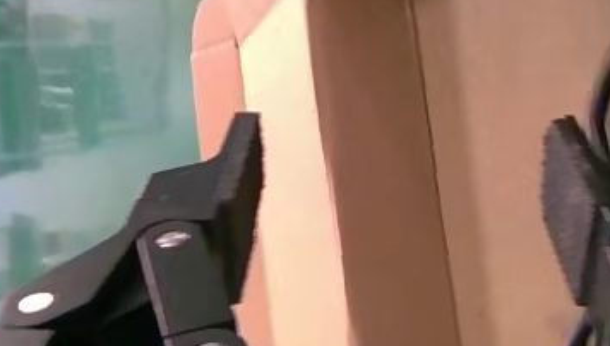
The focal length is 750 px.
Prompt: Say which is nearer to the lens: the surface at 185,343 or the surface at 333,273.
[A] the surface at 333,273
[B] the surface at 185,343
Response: B

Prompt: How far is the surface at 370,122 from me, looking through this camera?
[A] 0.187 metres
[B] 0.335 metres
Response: B

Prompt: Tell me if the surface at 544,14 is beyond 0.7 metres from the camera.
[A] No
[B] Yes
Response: A

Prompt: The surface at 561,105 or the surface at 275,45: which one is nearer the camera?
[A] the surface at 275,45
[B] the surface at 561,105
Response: B

